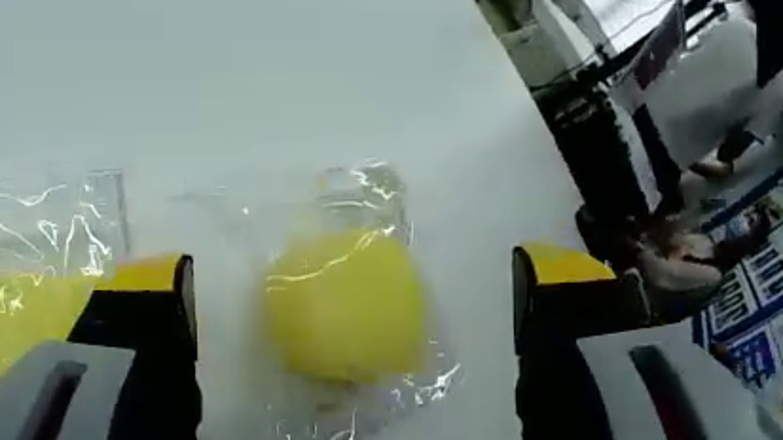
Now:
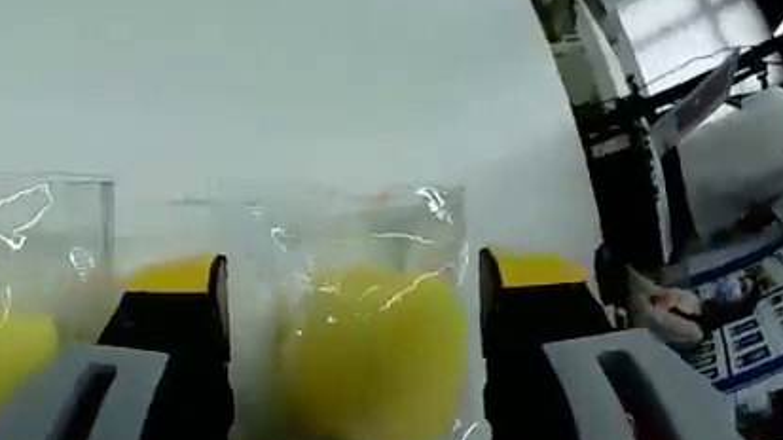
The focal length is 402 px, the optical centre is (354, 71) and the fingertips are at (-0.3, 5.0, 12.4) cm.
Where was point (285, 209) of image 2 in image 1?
[260, 201]
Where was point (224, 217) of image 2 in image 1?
[212, 209]
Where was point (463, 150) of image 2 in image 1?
[429, 138]
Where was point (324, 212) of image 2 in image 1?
[298, 198]
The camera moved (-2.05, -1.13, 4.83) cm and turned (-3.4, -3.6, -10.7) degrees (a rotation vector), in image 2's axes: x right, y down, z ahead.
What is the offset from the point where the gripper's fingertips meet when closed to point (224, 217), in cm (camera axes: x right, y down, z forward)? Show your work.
Match in image 1: (212, 209)
Lens distortion: noticeable, but triangulation still works here
With the camera's turn undone = (212, 209) rotated by (3.4, 3.6, 10.7) degrees = (222, 155)
Shift in y = 155 - 217 = -62 px
Pixels from centre = 155 - 71 = 84 px
Depth = (focal length * move down - pixels from centre * move ahead) / shift = (402 * (-1.13) - 84 * 4.83) / (-62) = (-454.26 - 405.72) / (-62) = -859.98 / (-62) = 13.9 cm
Right of the camera ~ -4.9 cm
Down from the camera ~ 5.5 cm
Offset = (right, down, depth) - fingertips = (-4.9, 5.5, 13.9) - (-0.3, 5.0, 12.4) = (-4.6, 0.5, 1.5) cm
Is that point where the fingertips would close? maybe
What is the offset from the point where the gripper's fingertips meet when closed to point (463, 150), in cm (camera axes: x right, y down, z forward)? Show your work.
Match in image 1: (429, 138)
Lens distortion: too large to triangulate
Depth ~ 27.4 cm
Right of the camera ~ 7.7 cm
Down from the camera ~ 5.6 cm
Offset = (right, down, depth) - fingertips = (7.7, 5.6, 27.4) - (-0.3, 5.0, 12.4) = (8.0, 0.6, 15.0) cm
Is that point where the fingertips would close? no
